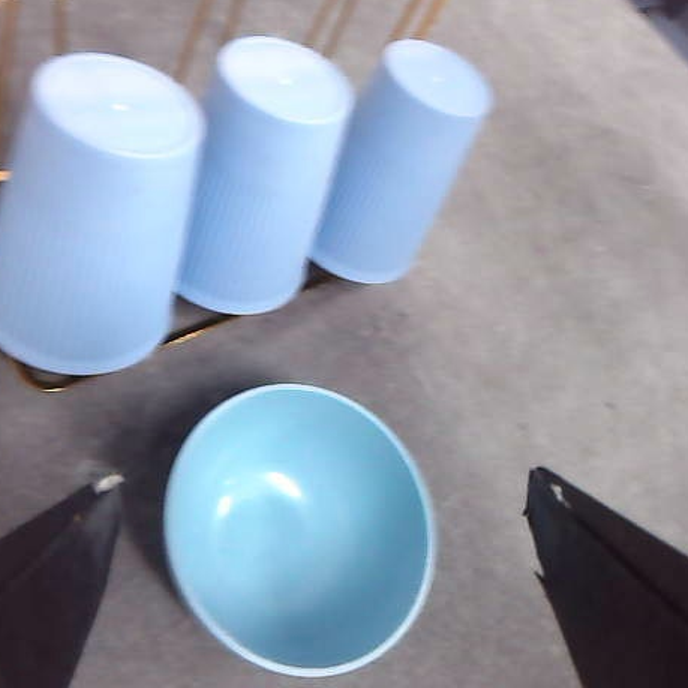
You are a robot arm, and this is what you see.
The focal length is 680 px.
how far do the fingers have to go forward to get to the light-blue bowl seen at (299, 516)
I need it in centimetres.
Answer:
17.5
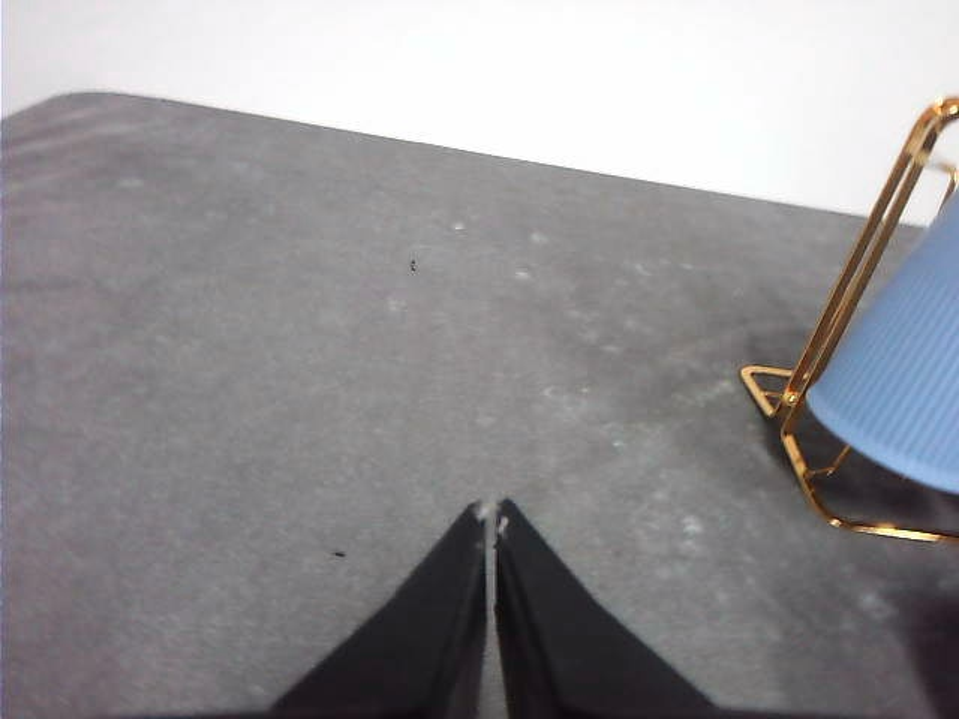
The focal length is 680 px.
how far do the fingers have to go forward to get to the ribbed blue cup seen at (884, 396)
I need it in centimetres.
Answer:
15.7
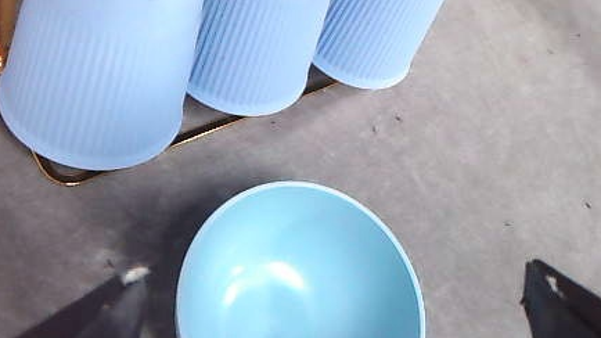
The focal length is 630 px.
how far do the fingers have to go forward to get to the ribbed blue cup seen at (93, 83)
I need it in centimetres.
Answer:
14.1
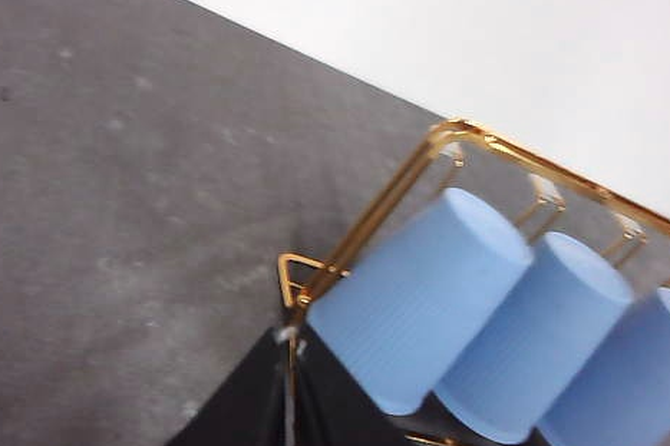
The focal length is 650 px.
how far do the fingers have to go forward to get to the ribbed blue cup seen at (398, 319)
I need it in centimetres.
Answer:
18.8
